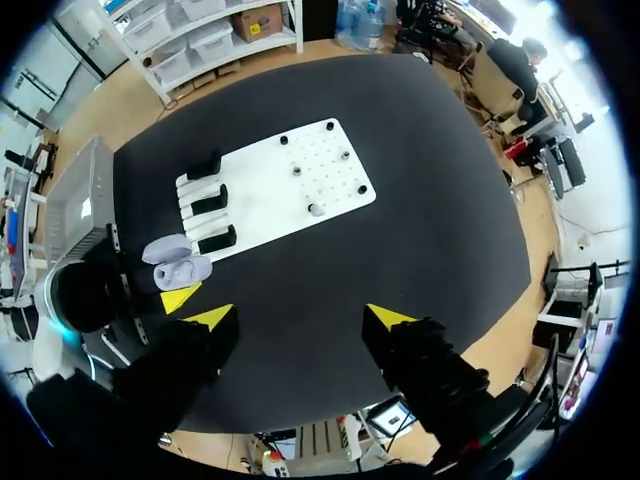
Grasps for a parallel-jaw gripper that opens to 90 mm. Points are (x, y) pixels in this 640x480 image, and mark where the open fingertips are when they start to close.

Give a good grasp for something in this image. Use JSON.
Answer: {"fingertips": [[302, 210], [330, 217]]}

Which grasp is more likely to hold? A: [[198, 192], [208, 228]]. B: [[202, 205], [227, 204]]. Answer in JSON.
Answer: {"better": "A", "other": "too_narrow"}

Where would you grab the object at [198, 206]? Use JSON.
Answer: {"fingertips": [[211, 193], [218, 217]]}

